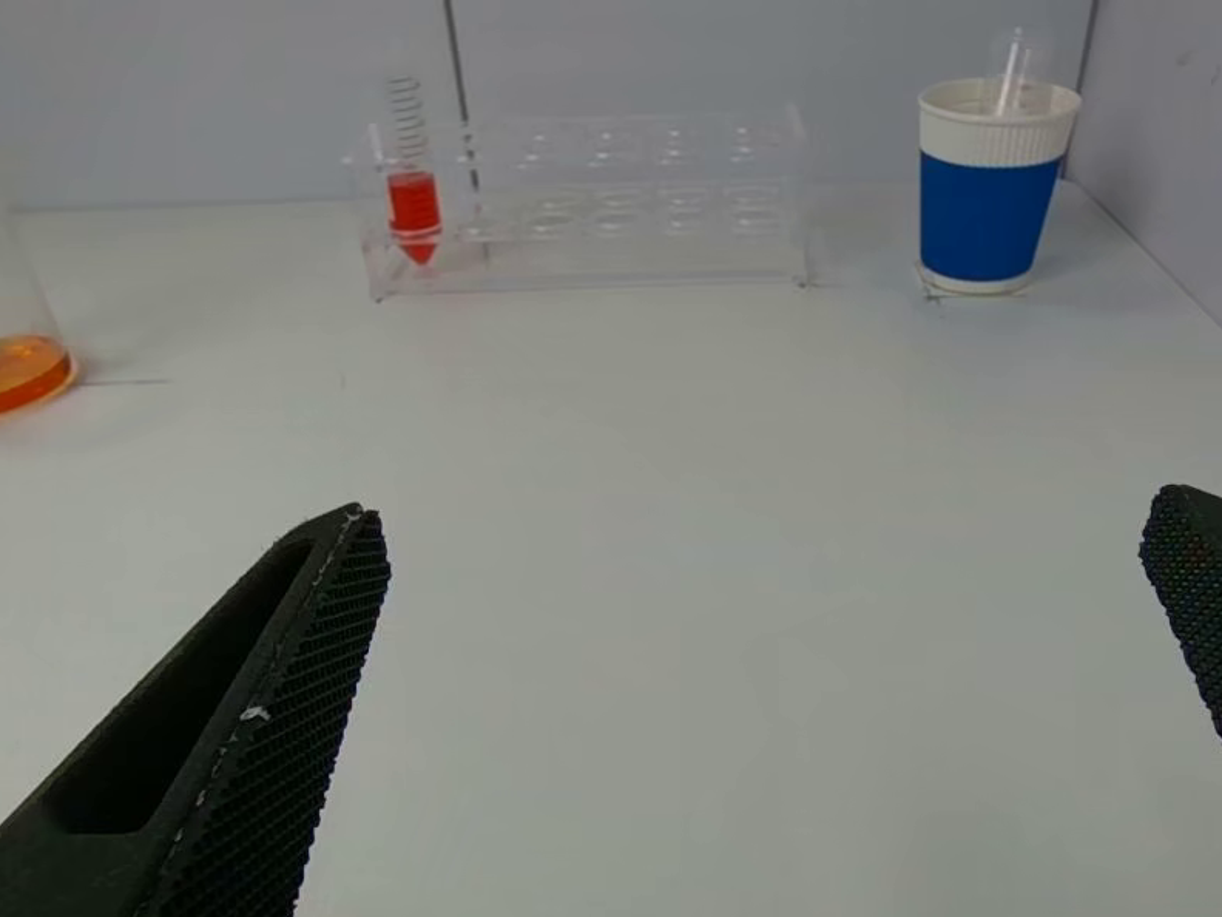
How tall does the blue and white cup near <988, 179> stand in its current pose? Approx. 9.0 cm
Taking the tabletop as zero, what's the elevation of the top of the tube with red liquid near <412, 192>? Approx. 10.2 cm
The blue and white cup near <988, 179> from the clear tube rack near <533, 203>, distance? Approx. 28.6 cm
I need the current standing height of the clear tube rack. Approx. 3.5 cm
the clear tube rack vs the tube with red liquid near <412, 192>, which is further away The clear tube rack
